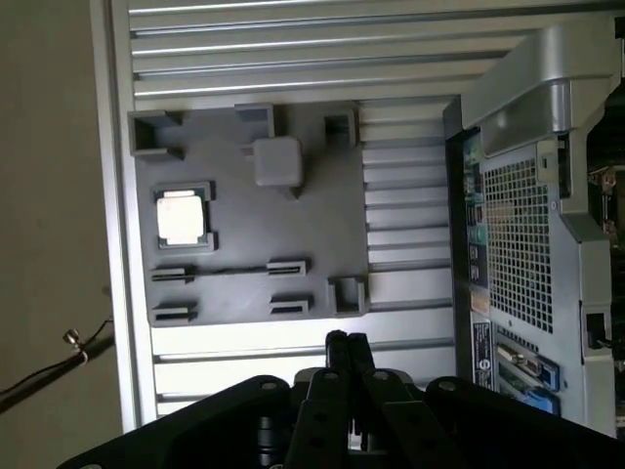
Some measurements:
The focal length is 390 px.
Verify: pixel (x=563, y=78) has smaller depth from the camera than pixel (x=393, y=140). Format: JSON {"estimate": true}
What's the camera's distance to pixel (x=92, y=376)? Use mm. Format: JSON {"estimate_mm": 1136}
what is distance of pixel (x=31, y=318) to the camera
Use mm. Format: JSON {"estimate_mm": 1133}
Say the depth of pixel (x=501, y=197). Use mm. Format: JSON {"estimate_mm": 283}
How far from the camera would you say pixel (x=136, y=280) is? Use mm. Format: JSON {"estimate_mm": 364}
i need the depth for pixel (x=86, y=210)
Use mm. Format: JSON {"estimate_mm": 1125}
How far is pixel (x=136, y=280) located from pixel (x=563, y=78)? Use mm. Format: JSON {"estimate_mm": 364}
